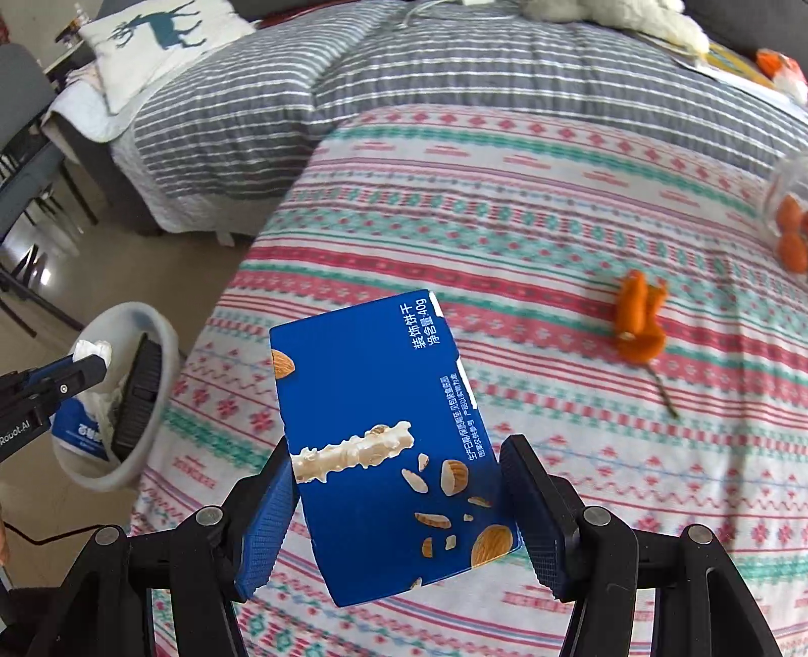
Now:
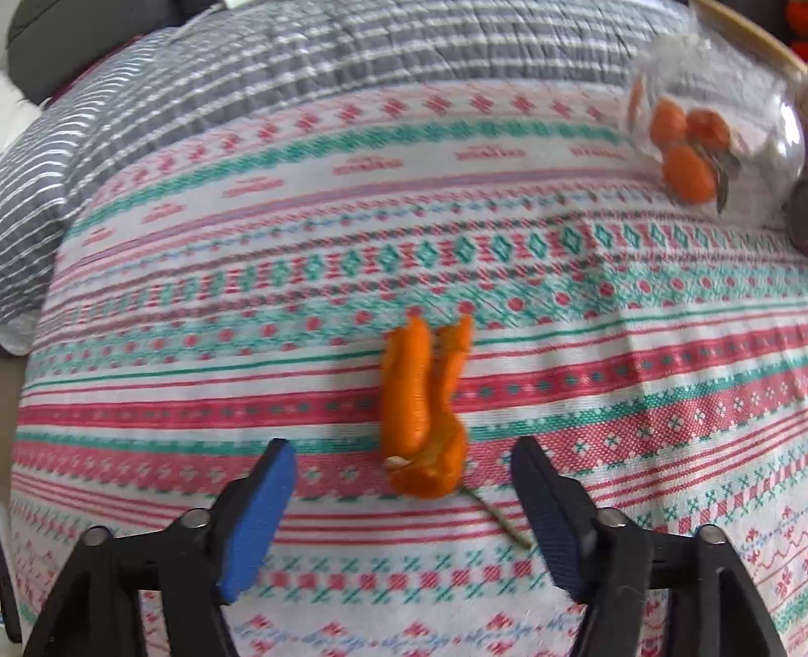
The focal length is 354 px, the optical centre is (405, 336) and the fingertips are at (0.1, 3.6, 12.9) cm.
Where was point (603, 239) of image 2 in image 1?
[736, 271]
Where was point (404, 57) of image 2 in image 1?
[631, 110]
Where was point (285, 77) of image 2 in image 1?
[545, 91]
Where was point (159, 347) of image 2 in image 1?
[453, 237]
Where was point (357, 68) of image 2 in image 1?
[597, 106]
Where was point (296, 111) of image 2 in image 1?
[556, 122]
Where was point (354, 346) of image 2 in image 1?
[599, 278]
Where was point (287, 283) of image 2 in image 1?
[557, 230]
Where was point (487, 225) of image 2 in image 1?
[674, 241]
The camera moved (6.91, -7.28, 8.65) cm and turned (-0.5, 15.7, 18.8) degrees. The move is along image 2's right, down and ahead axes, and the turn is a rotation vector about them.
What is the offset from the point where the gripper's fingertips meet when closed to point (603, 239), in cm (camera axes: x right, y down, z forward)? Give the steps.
Match in image 1: (736, 271)
Lens distortion: too large to triangulate
Depth ≈ 15.0 cm
Right of the camera ≈ 9.7 cm
Down from the camera ≈ -4.8 cm
Offset = (right, down, depth) - fingertips = (9.7, -4.8, 15.0) - (0.1, 3.6, 12.9) = (9.6, -8.4, 2.1) cm
Between the fingers? no
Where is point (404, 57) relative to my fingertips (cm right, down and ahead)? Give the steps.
Match in image 1: (631, 110)
Lens distortion: too large to triangulate
Depth ≈ 20.4 cm
Right of the camera ≈ -0.1 cm
Down from the camera ≈ -20.8 cm
Offset = (right, down, depth) - fingertips = (-0.1, -20.8, 20.4) - (0.1, 3.6, 12.9) = (-0.2, -24.4, 7.5) cm
Between the fingers? no
